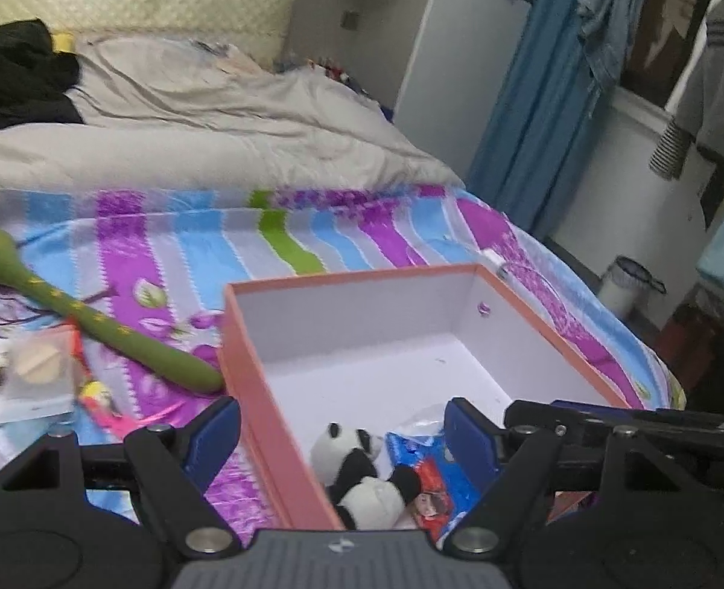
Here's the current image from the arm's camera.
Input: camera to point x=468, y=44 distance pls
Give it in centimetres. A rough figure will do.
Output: It's roughly 199 centimetres from the lens.
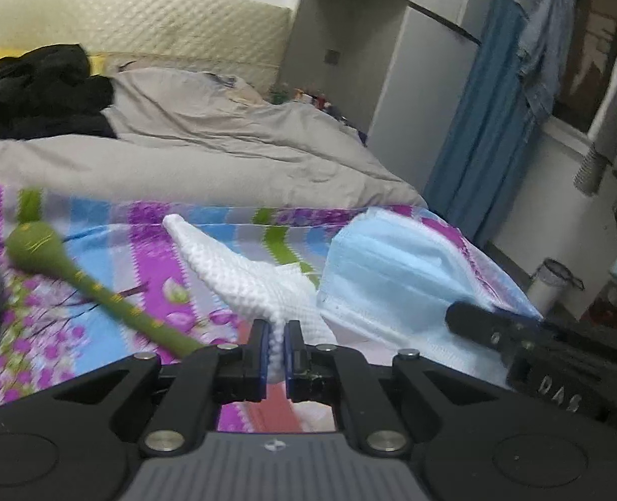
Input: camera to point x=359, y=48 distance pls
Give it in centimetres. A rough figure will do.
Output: It's roughly 204 centimetres from the lens.
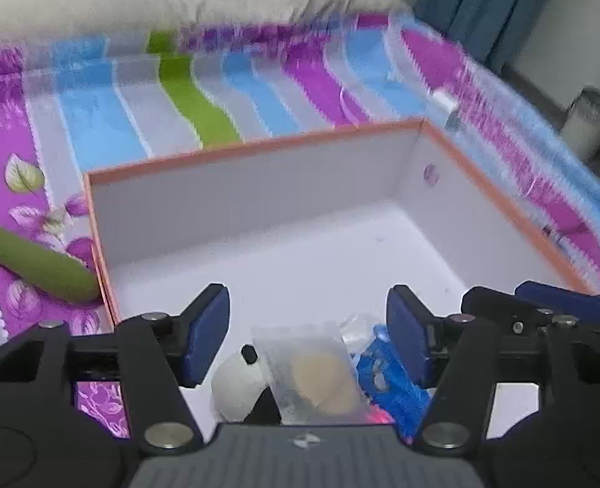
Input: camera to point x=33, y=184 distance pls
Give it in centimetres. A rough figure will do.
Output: It's roughly 44 centimetres from the lens.
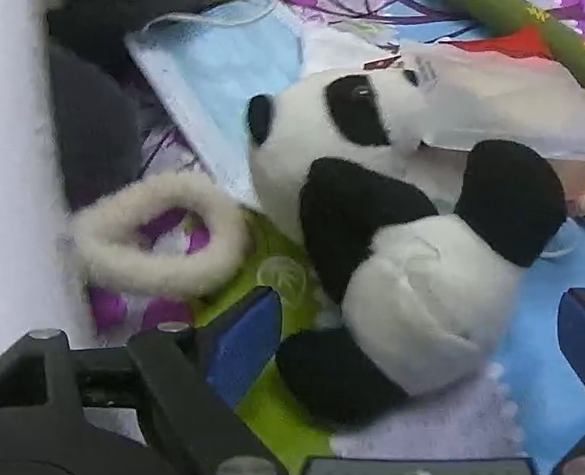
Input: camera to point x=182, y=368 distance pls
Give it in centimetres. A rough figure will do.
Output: It's roughly 9 centimetres from the lens.
